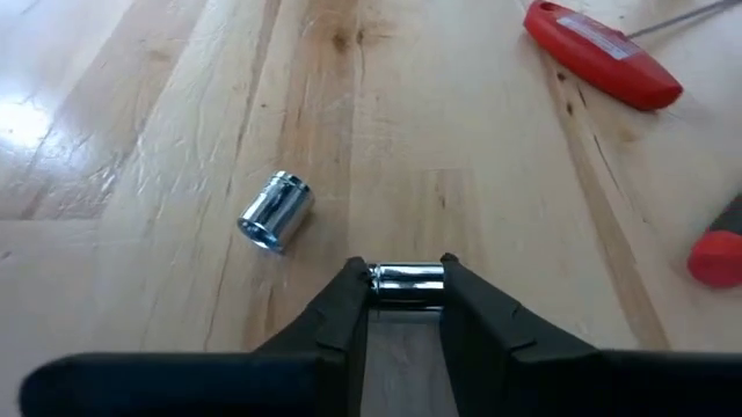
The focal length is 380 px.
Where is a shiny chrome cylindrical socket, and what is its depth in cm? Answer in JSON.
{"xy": [274, 214], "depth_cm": 11.3}
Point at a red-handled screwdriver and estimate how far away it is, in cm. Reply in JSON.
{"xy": [594, 50], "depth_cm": 15.1}
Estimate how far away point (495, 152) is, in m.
0.141
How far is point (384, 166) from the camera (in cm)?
13.9
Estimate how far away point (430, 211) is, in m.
0.127
